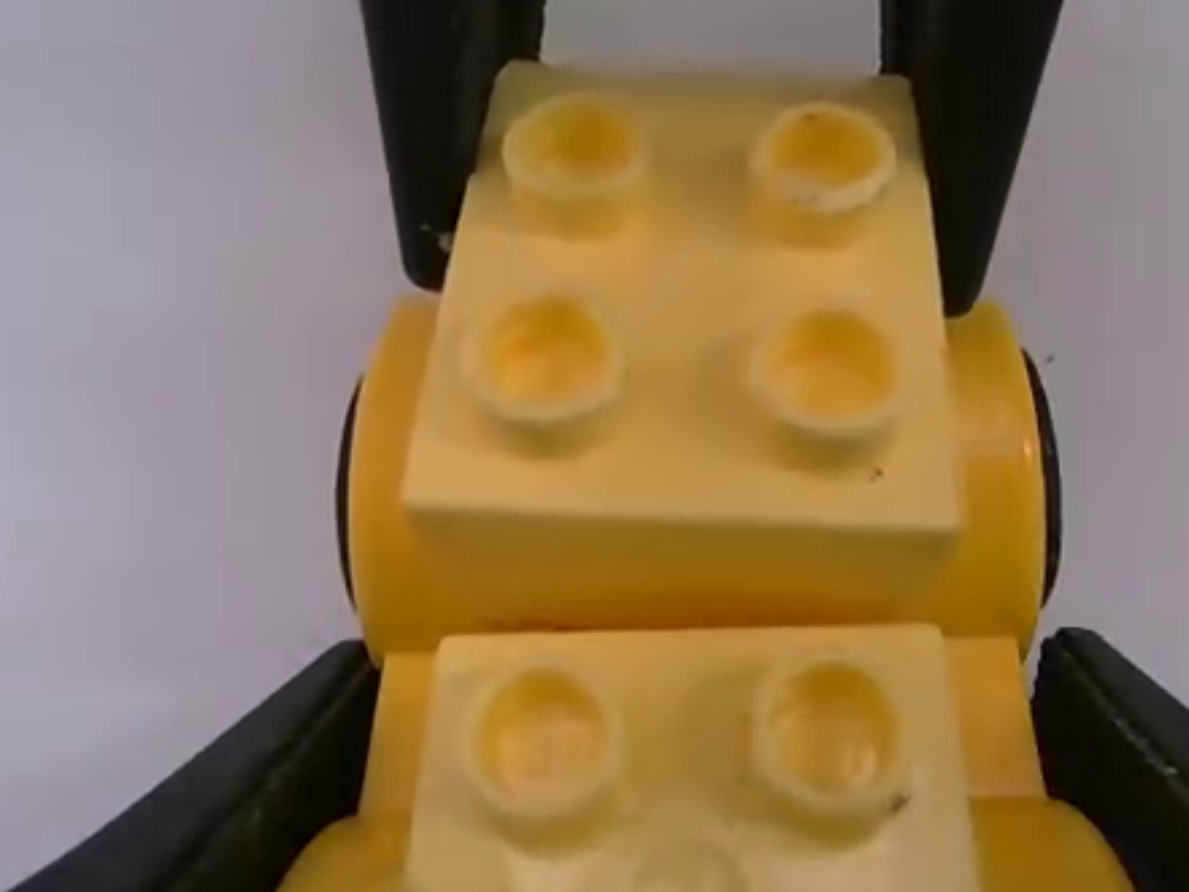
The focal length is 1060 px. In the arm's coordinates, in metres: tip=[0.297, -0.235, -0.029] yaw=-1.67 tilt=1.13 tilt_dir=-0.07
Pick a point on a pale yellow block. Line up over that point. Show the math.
Pale yellow block: at (687, 793)
Where the gripper would land: (720, 695)
Offset right in the picture: about 0.002 m
Offset up in the picture: about -0.016 m
Picture right, in the arm's axes = (cos(yaw), sin(yaw)) = (cos(-1.67), sin(-1.67)) = (-0.099, -0.995)
Picture up, in the arm's axes = (-sin(yaw), cos(yaw)) = (0.995, -0.099)
Move = offset right * picture right + offset up * picture up = 0.002 * (-0.099, -0.995) + (-0.016) * (0.995, -0.099) = (-0.016, 0.000) m
Target = tip + move = (0.297, -0.235) + (-0.016, 0.000) = (0.281, -0.235) m
Length of the move = sqrt((-0.016)^2 + 0.000^2) = 0.016 m
Lined up to begin with (within 0.02 m)? 0.016 < 0.02, so yes
